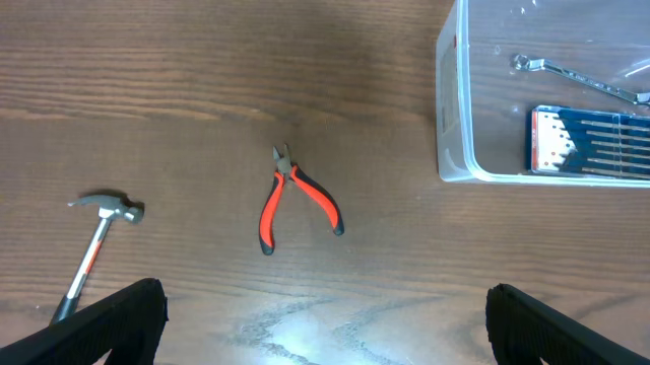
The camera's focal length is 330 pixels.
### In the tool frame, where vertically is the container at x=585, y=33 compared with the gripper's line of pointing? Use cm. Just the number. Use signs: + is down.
-6.1

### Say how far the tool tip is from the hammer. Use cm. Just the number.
30.5

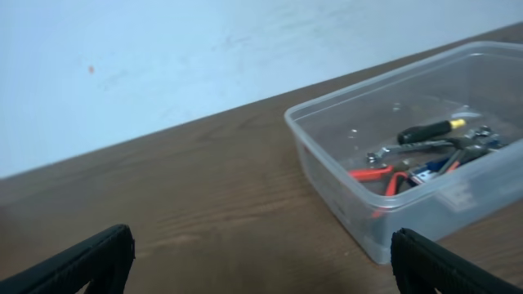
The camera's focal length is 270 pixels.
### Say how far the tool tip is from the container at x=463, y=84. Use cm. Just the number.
44.9

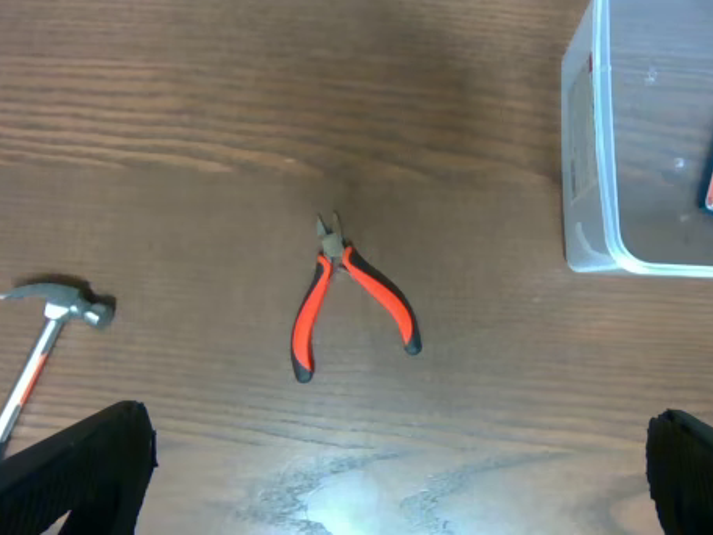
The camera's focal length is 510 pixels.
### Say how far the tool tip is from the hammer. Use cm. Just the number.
30.8

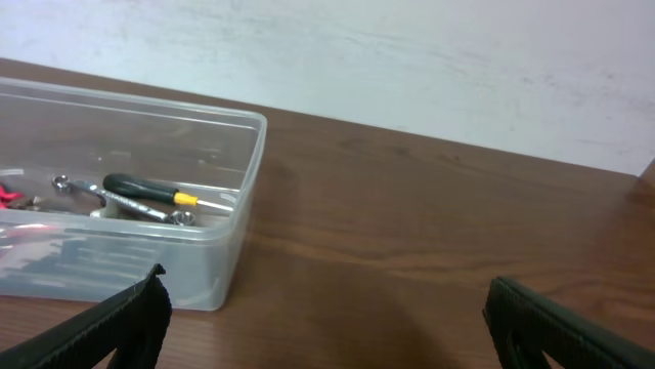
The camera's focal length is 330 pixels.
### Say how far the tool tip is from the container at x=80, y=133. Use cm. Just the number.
39.5

